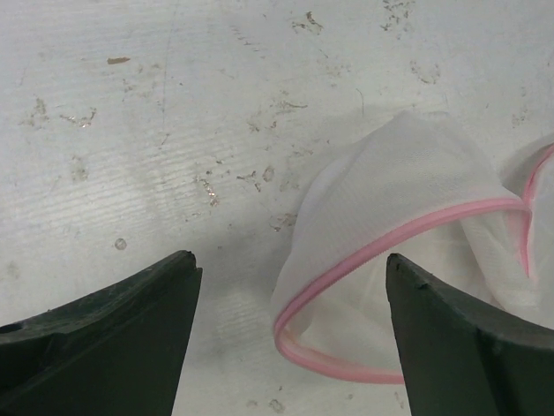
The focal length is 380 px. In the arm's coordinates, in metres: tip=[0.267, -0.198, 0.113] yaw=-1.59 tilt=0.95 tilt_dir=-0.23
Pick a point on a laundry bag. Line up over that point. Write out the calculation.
Laundry bag: pixel (467, 211)
Going straight down, the gripper lands at: (252, 247)
Gap right in the image ≈ 0.076 m
Gap up in the image ≈ 0.020 m
Image right, in the arm's axes = (cos(yaw), sin(yaw)) = (cos(-1.59), sin(-1.59)) = (-0.019, -1.000)
Image up, in the arm's axes = (-sin(yaw), cos(yaw)) = (1.000, -0.019)
Move = gap right × image right + gap up × image up = 0.076 × (-0.019, -1.000) + 0.020 × (1.000, -0.019) = (0.019, -0.076) m
Target = tip + move = (0.267, -0.198) + (0.019, -0.076) = (0.286, -0.274) m
Length of the move = √(0.019² + (-0.076)²) = 0.078 m
Lined up before the move (within 0.02 m)? 0.078 ≥ 0.02, so no
